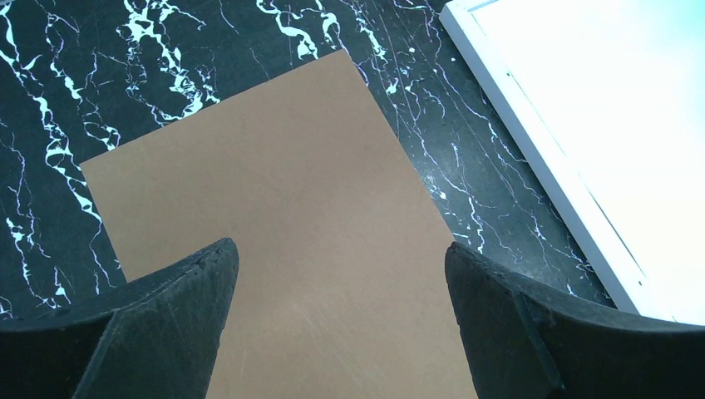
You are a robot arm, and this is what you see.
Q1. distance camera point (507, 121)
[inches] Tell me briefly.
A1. About 15.4 inches from the camera.

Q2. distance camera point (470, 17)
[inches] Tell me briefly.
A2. About 15.6 inches from the camera.

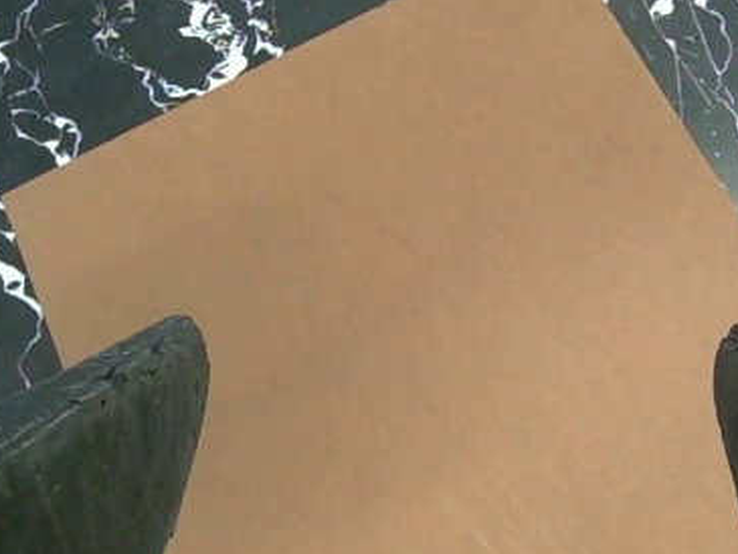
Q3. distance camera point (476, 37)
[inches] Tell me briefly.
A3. About 16.4 inches from the camera.

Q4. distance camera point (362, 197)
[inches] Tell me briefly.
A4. About 16.1 inches from the camera.

